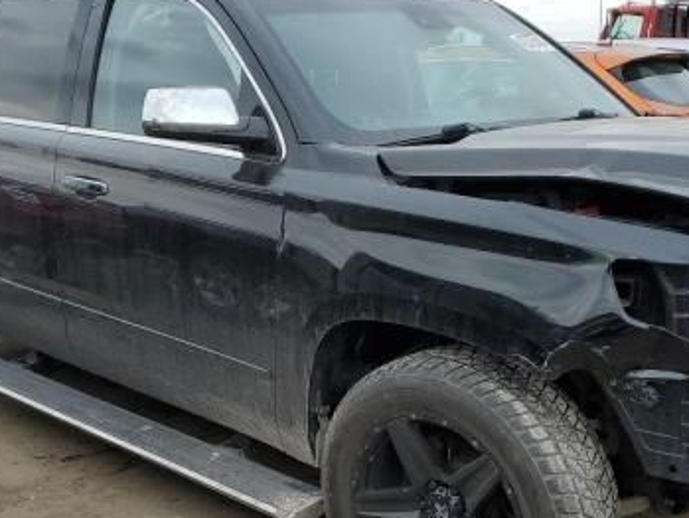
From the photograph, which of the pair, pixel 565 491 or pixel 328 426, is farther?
pixel 328 426

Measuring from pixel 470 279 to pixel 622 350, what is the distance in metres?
0.45

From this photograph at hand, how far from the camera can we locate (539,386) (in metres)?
2.87

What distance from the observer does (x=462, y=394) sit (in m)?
2.85

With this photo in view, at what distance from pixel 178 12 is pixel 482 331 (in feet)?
5.64

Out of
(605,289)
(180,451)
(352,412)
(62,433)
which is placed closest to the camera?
(605,289)

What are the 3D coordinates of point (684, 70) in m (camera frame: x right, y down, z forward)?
(3.07, -1.70, 9.73)

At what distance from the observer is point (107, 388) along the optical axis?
17.3ft

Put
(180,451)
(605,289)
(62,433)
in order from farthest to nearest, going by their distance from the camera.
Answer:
1. (62,433)
2. (180,451)
3. (605,289)

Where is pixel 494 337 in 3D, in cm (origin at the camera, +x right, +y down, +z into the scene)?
(39, 20, 280)

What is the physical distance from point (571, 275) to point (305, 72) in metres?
1.28

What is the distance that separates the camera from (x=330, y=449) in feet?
10.5

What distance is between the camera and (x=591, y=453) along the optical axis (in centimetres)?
277

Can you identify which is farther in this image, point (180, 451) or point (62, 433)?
point (62, 433)

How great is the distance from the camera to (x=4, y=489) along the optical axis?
4387 millimetres

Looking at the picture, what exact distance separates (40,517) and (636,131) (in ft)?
8.51

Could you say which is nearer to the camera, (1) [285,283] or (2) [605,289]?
(2) [605,289]

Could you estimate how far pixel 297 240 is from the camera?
10.8 feet

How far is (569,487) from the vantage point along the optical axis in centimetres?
269

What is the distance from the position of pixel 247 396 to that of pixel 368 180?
0.89m

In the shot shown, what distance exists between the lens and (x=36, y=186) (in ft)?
14.0

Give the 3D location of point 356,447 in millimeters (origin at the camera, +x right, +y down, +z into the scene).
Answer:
(35, 553, 3134)

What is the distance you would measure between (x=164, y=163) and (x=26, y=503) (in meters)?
1.52
